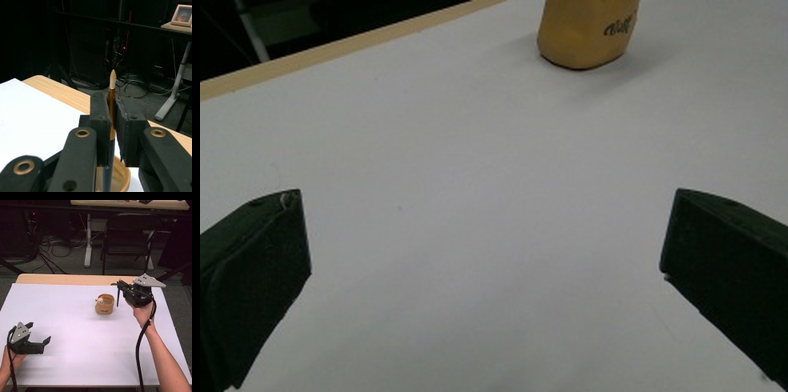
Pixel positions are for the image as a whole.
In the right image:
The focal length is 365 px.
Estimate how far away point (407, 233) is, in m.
0.199
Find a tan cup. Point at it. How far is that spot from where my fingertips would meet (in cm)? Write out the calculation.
Where the fingertips would meet: at (490, 225), depth ~ 11.4 cm
Tan cup: at (587, 32), depth ~ 29.4 cm
Ahead = object depth - fingertip depth = 29.4 - 11.4 = 18.0 cm
Right of the fingertips ~ 9.5 cm
Down from the fingertips ~ -14.5 cm
Distance = sqrt(ahead**2 + right**2 + down**2) = sqrt(18.0**2 + 9.5**2 + (-14.5)**2) = 25.0 cm
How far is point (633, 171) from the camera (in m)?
0.224
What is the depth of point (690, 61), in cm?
32.3
